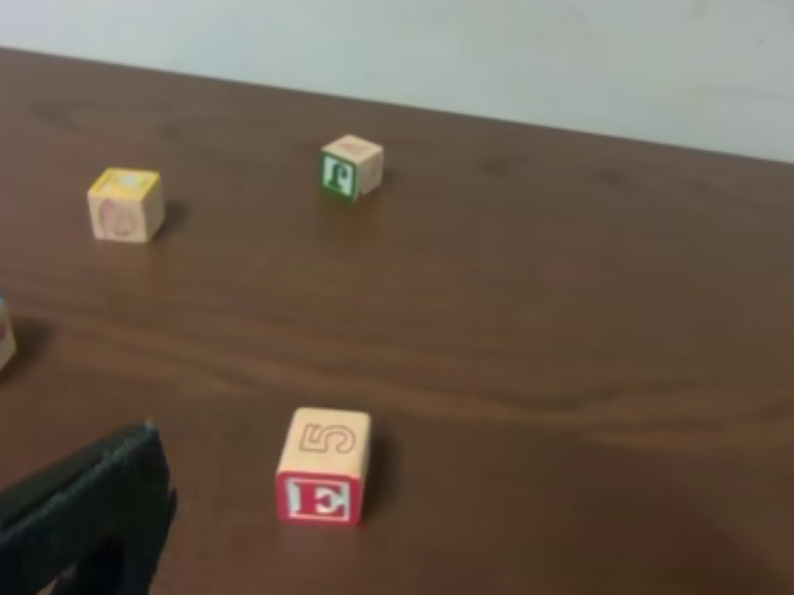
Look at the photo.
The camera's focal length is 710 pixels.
Input: gripper aperture needed for the block located at 321,471?
(1) 2.0 inches
(2) 1.2 inches
(3) 5.6 inches
(4) 3.3 inches
Output: (2)
Input: Work out how far the block located at 321,471 is from the camera's viewpoint.
(1) 93.9 inches
(2) 44.4 inches
(3) 21.0 inches
(4) 9.9 inches
Output: (4)
